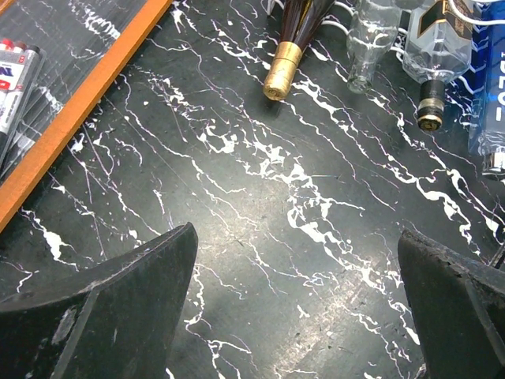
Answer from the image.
Would shifting the blue bottle at column 502, row 132 a little to the right in the picture bring it closer to the wine bottle at column 297, row 35 there?
no
Which would a vertical shutter slit moving right-to-left across the frame expose first, the blue bottle at column 502, row 132 or the wine bottle at column 297, row 35?
the blue bottle
